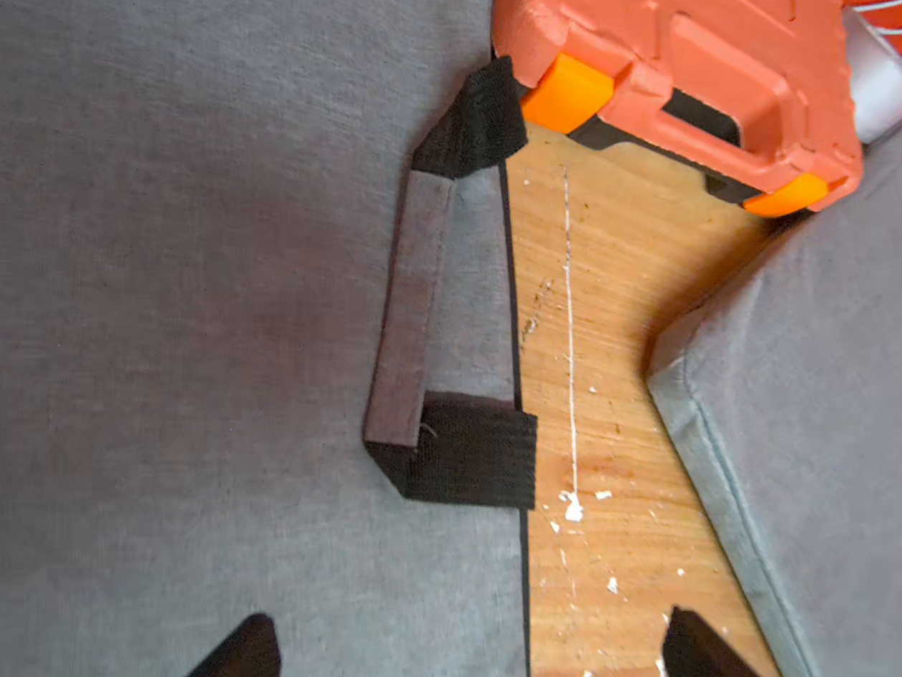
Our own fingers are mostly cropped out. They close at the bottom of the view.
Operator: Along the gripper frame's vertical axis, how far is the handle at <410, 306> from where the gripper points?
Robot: 26 mm up
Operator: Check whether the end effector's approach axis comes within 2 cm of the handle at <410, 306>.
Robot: no
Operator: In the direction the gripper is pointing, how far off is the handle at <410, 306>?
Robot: approximately 109 mm
